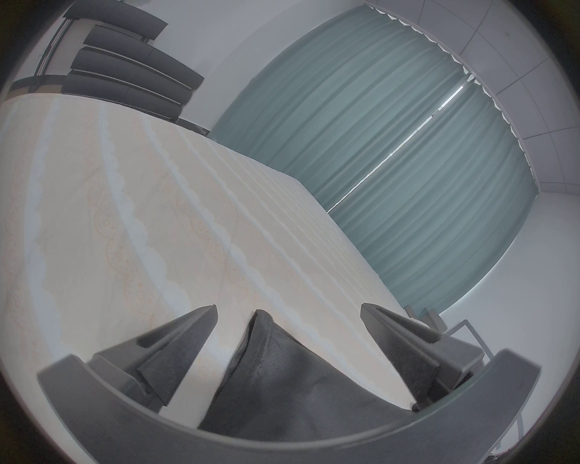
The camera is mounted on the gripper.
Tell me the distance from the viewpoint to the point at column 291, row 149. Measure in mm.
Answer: The point at column 291, row 149 sits about 1398 mm away.
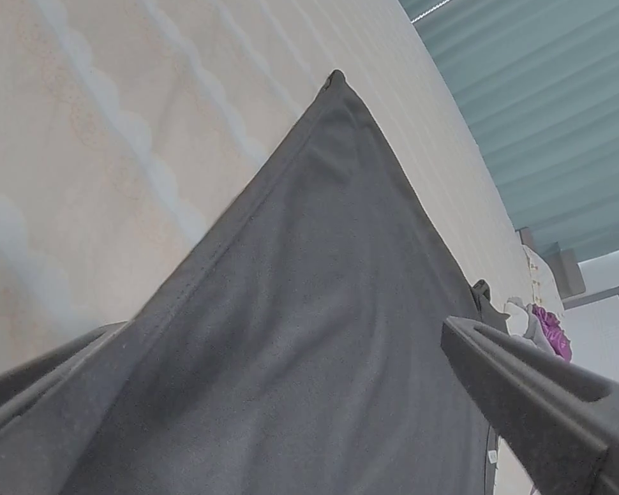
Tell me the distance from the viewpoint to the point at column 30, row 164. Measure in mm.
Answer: The point at column 30, row 164 sits about 112 mm away.
